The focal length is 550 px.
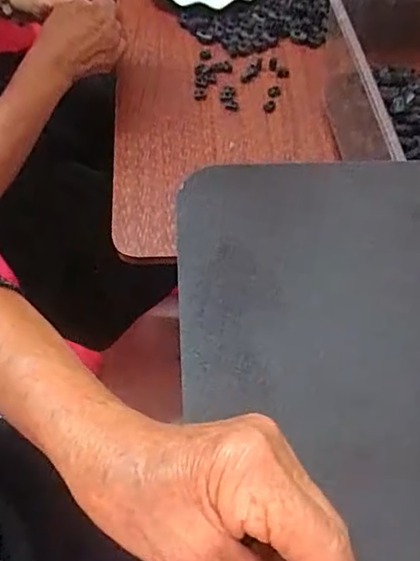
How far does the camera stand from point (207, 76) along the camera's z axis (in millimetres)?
722

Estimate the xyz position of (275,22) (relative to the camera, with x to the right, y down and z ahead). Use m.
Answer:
(0.086, -0.336, 0.758)

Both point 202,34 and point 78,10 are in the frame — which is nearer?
point 78,10

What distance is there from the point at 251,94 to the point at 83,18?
0.685 ft

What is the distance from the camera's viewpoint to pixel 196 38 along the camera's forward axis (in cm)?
74.4

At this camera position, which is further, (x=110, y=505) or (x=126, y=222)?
(x=126, y=222)

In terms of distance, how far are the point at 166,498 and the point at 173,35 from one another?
687 mm

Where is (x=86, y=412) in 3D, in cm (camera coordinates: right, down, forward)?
(-5.2, 5.6, 22.4)

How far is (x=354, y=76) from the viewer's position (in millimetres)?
640

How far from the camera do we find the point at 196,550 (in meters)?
0.18

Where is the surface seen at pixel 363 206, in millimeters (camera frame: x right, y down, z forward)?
(101, -47, 366)

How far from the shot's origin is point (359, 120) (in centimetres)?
64.9

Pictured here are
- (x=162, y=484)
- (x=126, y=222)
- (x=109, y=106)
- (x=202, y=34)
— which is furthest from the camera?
(x=202, y=34)

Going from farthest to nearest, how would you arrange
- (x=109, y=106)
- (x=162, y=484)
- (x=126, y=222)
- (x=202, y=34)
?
1. (x=202, y=34)
2. (x=109, y=106)
3. (x=126, y=222)
4. (x=162, y=484)

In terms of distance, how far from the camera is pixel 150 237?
0.58 m

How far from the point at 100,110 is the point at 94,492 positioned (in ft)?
1.76

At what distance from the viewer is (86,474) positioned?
20.3 centimetres

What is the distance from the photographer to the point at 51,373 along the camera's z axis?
0.781 ft

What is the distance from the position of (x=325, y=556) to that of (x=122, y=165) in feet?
1.73

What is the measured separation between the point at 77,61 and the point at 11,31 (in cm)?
28.6

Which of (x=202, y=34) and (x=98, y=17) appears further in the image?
(x=202, y=34)

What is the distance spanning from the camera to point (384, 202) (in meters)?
0.36

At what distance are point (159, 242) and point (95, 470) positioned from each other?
1.292 feet
